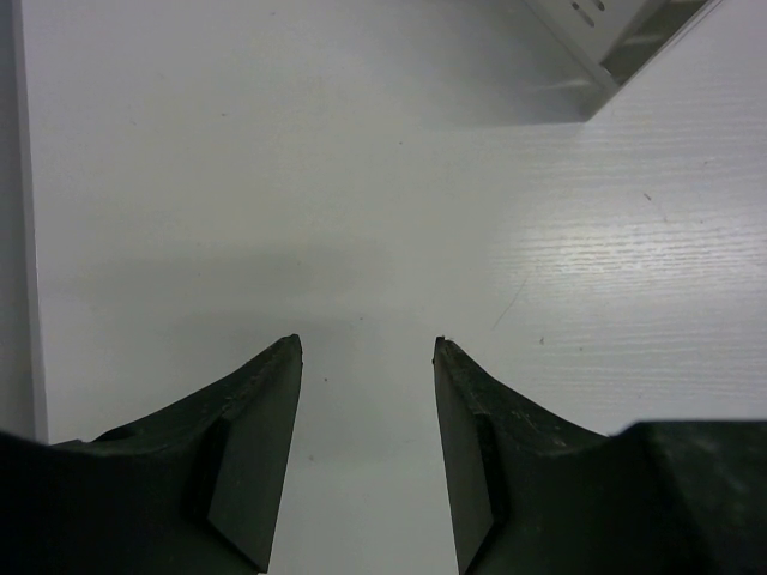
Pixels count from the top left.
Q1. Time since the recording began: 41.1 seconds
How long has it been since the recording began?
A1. It has been 41.1 seconds since the recording began.

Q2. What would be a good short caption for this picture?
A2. Open gripper above a scuffed surface

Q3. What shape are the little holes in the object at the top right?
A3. Oval

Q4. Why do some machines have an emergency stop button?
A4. It lets someone halt the machine quickly if something goes wrong.

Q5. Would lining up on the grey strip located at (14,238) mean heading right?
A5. No.

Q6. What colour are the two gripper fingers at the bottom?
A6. Black

